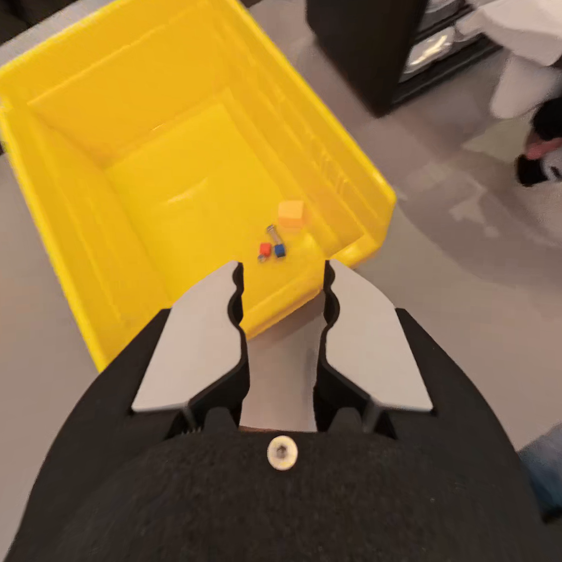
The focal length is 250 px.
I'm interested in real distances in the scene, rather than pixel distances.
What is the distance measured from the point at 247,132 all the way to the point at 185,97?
0.09 m

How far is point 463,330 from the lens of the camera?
22.7 cm

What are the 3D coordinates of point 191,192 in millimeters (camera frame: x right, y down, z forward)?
(-102, -102, 286)

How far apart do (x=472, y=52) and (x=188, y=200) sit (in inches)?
13.68

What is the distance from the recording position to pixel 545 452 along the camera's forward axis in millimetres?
268

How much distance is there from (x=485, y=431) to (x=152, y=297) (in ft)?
0.81

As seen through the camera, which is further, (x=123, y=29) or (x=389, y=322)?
(x=123, y=29)

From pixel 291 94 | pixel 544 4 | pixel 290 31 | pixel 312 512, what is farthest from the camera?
pixel 290 31

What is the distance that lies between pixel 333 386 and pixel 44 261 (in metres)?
0.37

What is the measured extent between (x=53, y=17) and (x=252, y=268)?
497 mm

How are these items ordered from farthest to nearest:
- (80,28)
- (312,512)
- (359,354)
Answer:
(80,28) > (359,354) > (312,512)

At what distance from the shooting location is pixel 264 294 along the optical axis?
25.4 centimetres

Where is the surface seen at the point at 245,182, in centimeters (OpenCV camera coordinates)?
(-4.0, -11.2, 28.1)

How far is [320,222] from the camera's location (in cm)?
26.2

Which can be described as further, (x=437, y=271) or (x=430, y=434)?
(x=437, y=271)

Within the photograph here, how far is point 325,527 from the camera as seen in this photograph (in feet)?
0.13

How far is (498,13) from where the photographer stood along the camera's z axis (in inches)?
5.47

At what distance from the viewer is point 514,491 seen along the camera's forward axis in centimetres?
4.6

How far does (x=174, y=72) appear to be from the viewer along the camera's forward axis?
0.27m

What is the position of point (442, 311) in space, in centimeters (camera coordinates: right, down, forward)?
(15.4, 2.9, 23.3)

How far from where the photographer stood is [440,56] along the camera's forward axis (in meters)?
0.26

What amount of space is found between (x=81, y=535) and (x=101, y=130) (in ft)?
1.18

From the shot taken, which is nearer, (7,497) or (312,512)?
(312,512)
